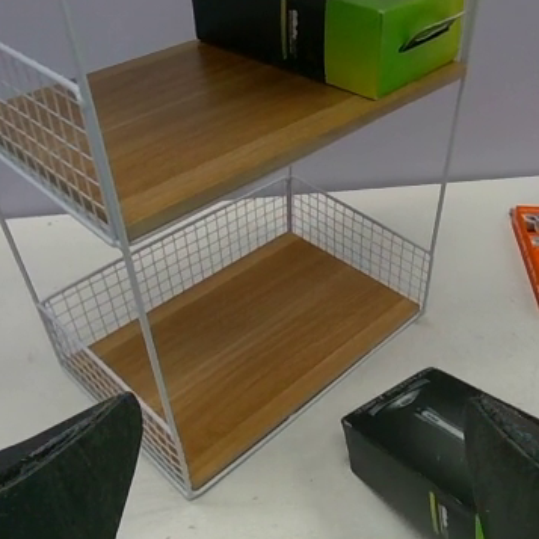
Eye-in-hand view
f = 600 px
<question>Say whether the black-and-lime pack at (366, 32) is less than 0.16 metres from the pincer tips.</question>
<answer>No.</answer>
